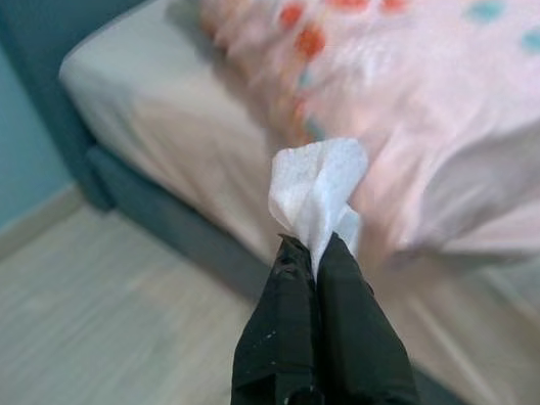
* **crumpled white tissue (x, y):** (320, 181)
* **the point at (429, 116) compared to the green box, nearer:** no green box visible
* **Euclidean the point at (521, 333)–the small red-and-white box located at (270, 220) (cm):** not in this picture
